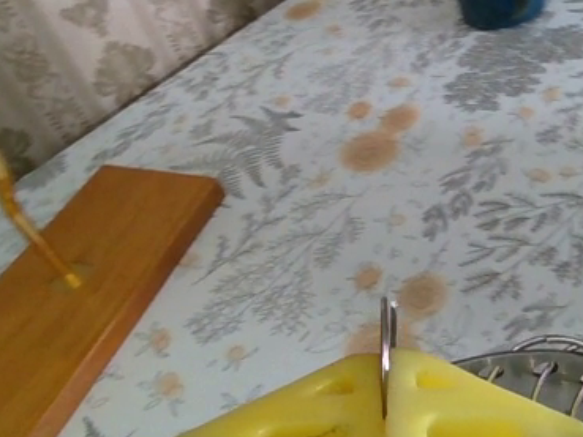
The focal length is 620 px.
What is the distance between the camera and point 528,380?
1.008 feet

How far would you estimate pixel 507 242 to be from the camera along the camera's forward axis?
368 mm

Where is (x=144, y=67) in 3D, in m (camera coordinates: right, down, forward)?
(-0.149, -0.156, 0.641)

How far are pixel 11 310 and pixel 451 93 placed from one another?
35.5 centimetres

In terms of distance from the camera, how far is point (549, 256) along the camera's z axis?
351 millimetres

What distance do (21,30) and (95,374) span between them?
324 millimetres

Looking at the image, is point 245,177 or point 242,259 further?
point 245,177

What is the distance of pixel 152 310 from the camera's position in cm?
42.7

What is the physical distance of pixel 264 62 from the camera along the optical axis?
609mm

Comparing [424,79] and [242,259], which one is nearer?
[242,259]

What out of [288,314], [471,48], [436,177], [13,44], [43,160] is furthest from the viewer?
[43,160]

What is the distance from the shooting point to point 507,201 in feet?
1.282

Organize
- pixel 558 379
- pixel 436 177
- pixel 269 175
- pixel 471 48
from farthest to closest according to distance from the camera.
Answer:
pixel 471 48 > pixel 269 175 > pixel 436 177 > pixel 558 379

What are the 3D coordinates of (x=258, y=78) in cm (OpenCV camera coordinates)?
(-3.1, -13.5, 59.1)

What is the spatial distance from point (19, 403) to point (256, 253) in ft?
0.528

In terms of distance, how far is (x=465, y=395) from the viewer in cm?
7.6

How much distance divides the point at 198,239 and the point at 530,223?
233mm

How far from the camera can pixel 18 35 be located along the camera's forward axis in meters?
0.556

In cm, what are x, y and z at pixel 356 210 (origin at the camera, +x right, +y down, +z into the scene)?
(4.6, -0.6, 42.9)

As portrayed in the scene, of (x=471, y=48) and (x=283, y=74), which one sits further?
(x=283, y=74)

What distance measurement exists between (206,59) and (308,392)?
608 mm

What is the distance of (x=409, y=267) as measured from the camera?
1.251 feet

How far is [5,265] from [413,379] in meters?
0.489
